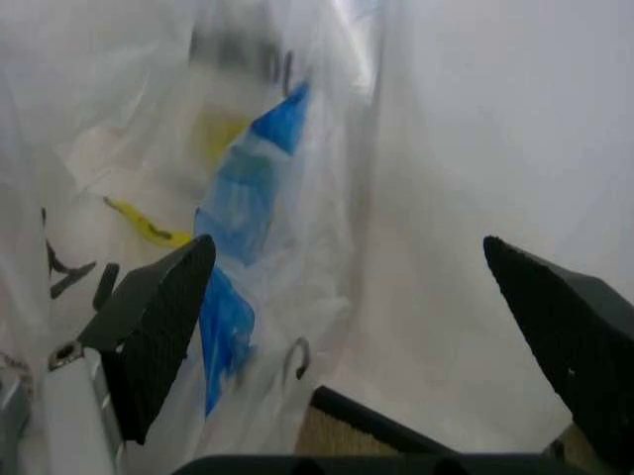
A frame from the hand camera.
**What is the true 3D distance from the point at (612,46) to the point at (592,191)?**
I'd say 0.10 meters.

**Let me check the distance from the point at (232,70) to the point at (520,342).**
They're about 0.42 meters apart.

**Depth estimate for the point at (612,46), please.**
Its depth is about 0.25 meters.

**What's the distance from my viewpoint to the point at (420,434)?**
About 0.54 meters.

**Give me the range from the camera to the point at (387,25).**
Depth: 0.29 meters.

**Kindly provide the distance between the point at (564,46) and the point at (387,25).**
Estimated: 0.14 meters.

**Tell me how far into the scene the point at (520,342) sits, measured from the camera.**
Around 0.40 meters.

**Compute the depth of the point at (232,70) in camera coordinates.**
The camera is 0.33 meters from the point at (232,70).

